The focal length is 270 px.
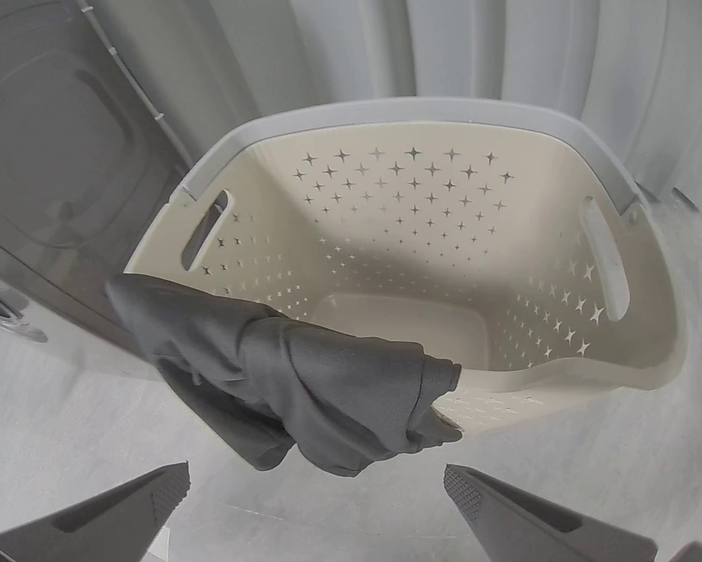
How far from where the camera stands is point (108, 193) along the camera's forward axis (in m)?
0.306

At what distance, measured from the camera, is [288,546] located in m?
0.295

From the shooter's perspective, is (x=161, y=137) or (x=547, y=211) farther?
(x=161, y=137)

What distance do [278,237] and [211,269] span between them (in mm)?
127

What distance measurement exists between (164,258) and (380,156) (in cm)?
25.0

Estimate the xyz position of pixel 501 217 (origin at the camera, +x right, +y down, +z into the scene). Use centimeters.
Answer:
(18.2, -8.1, 31.8)

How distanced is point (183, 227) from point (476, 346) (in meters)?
0.459

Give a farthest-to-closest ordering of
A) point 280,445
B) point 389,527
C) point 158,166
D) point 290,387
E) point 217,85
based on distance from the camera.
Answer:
1. point 217,85
2. point 158,166
3. point 389,527
4. point 280,445
5. point 290,387

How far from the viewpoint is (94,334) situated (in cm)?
27.3

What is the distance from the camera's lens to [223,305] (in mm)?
171

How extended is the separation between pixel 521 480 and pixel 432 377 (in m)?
0.371

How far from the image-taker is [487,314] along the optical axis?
0.452m

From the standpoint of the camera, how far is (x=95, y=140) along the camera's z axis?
28.0cm

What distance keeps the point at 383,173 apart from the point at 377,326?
27.2 cm

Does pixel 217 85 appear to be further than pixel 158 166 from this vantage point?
Yes

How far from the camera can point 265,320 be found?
171mm

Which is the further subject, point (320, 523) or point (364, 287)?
point (364, 287)

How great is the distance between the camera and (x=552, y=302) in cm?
25.4

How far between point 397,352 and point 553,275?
0.223 metres

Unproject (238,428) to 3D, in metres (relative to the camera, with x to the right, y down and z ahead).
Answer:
(-0.096, 0.125, 0.200)

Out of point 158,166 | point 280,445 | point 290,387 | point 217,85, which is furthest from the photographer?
point 217,85

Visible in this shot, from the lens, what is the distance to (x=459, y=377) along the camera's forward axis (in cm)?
13.4

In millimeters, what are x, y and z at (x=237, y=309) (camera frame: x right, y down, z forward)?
(-75, 18, 172)
